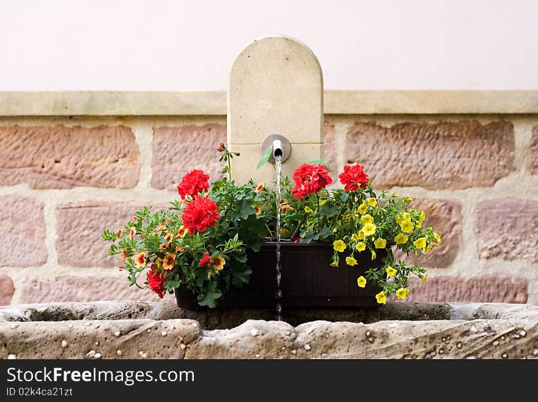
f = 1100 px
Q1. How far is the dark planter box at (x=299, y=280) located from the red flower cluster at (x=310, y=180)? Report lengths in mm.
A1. Roughly 248 millimetres.

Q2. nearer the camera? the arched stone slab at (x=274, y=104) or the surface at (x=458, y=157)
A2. I'd say the arched stone slab at (x=274, y=104).

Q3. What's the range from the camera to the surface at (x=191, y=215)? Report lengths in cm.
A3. Close to 255.0 centimetres.

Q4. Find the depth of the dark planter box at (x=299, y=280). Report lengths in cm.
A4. It's roughly 269.8 centimetres from the lens.

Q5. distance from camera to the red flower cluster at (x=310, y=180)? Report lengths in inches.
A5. 105.3 inches, roughly.

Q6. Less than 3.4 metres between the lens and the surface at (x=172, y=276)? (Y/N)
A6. Y.

